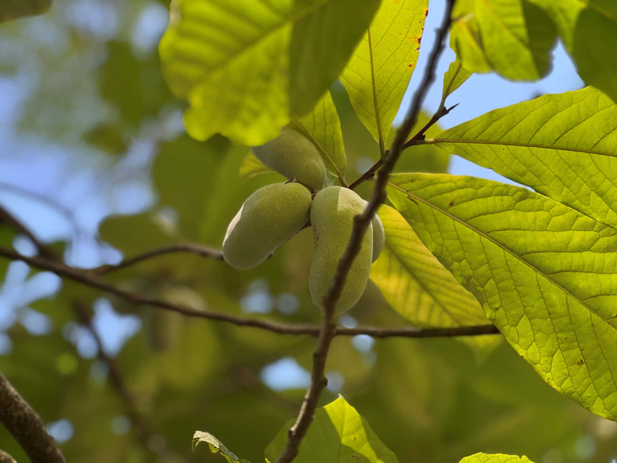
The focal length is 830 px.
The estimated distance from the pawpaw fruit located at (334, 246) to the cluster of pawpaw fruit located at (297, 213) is 51mm.
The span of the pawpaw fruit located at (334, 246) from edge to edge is 38mm.
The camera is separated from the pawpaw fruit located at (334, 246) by 554mm.
